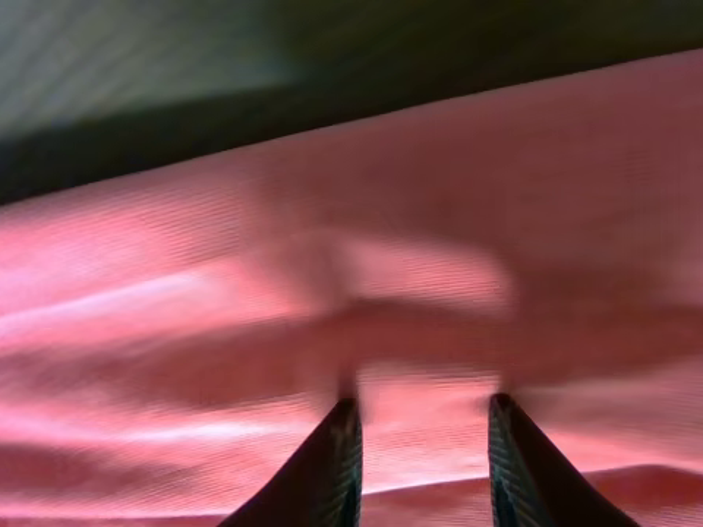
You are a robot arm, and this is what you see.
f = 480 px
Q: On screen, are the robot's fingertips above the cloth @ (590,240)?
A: no
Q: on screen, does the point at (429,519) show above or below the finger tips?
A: below
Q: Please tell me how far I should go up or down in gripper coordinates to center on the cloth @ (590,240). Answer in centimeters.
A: up 3.7cm
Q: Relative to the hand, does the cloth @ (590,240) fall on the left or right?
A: right
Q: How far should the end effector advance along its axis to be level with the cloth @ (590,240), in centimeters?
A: 1.3cm
